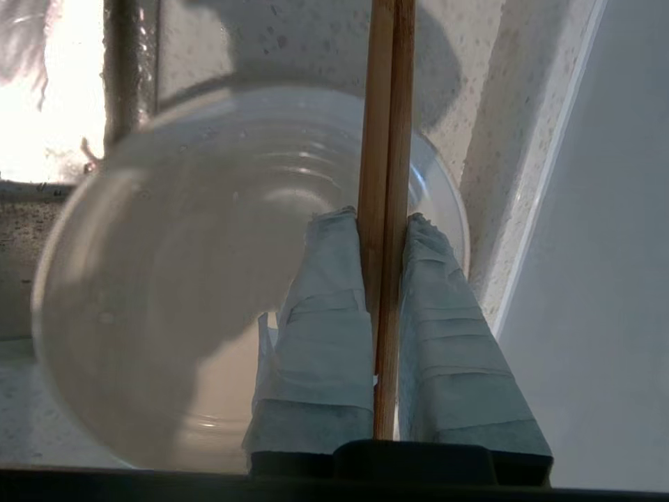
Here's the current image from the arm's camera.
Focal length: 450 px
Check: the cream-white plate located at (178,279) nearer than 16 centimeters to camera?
No.
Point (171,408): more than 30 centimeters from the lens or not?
No.
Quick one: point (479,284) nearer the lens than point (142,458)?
No.
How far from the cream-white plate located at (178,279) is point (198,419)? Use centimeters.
8.1
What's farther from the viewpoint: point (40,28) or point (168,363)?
point (168,363)
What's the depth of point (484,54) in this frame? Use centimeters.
22.8
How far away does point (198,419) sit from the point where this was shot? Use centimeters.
23.8
